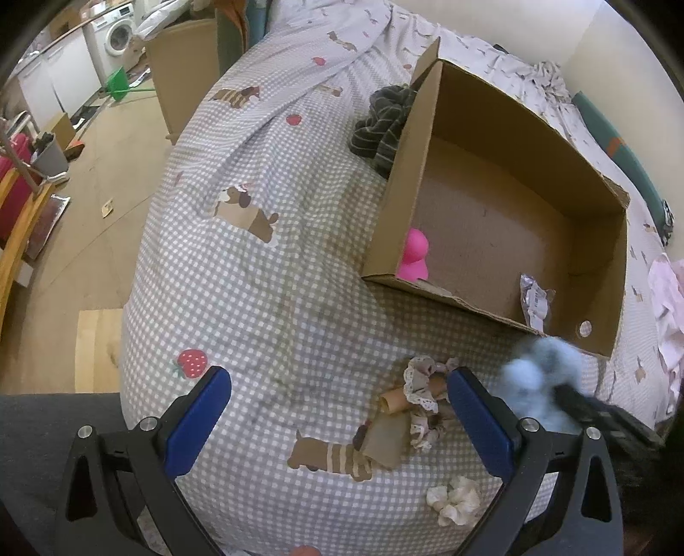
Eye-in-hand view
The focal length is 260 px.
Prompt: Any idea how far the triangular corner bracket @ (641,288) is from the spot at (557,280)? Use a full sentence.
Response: I don't see a triangular corner bracket.

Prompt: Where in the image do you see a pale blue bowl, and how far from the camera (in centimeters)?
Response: I can't answer that: there isn't a pale blue bowl in the photo.

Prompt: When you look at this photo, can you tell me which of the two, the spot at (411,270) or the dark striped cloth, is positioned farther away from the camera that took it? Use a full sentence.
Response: For the spot at (411,270) versus the dark striped cloth, the deeper object is the dark striped cloth.

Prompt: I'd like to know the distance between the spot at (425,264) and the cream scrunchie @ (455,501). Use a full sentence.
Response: In the real scene, the spot at (425,264) and the cream scrunchie @ (455,501) are separated by 20.5 cm, point to point.

